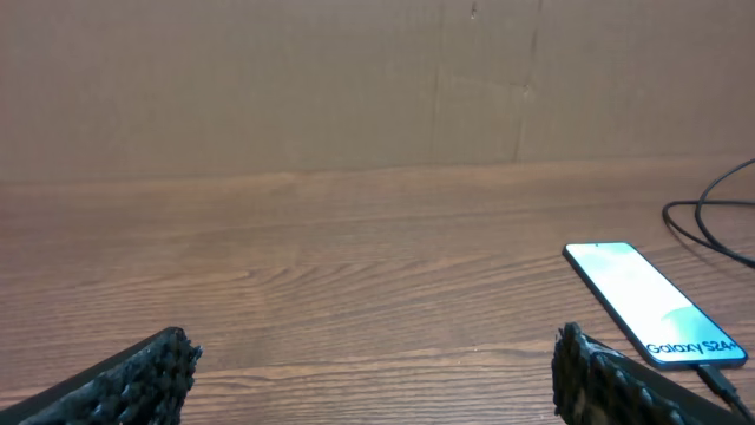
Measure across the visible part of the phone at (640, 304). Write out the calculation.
Physical size ≈ 15.3 cm
Edges: (576, 244), (704, 363)
Apparent size = sqrt((704 - 576)^2 + (363 - 244)^2) = 175 px
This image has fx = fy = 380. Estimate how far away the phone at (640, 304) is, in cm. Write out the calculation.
Distance = focal length * physical size / apparent size = 380 * 15.3 / 175 = 33.2 cm
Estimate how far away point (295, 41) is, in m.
0.533
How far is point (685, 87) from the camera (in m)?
0.625
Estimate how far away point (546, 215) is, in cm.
49.3
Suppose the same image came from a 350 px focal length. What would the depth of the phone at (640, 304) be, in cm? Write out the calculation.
Distance = focal length * physical size / apparent size = 350 * 15.3 / 175 = 30.6 cm
